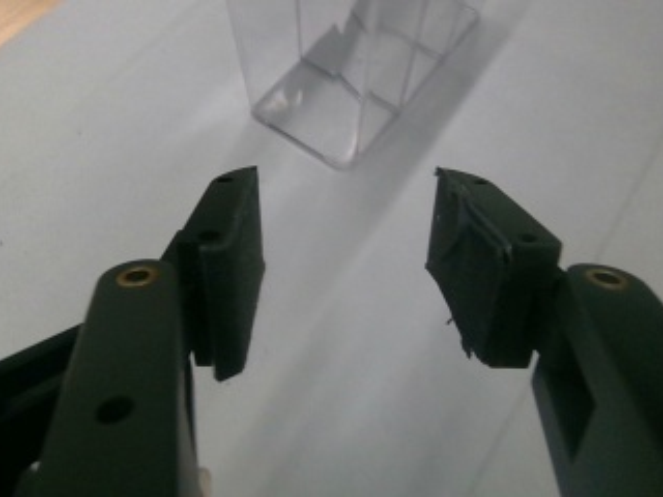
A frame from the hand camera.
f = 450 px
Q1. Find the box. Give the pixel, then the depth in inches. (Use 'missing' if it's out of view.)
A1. (355,71), 8.8 inches

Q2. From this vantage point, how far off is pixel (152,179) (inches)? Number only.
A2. 7.9

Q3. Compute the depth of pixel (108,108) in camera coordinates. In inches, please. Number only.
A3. 8.5

